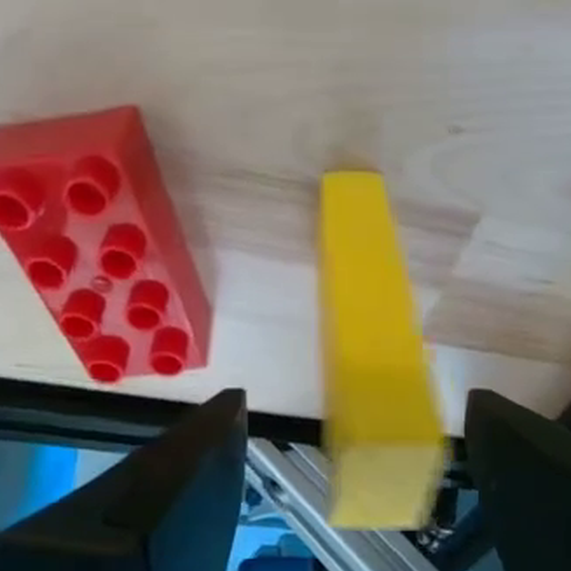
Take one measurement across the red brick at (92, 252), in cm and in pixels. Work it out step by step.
True span ≈ 6.4 cm
Edges: (43, 120), (139, 376)
Apparent span = √((139 − 43)² + (376 − 120)²) = 273 px
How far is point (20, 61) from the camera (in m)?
0.112
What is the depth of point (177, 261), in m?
0.134
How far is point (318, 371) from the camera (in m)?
0.182
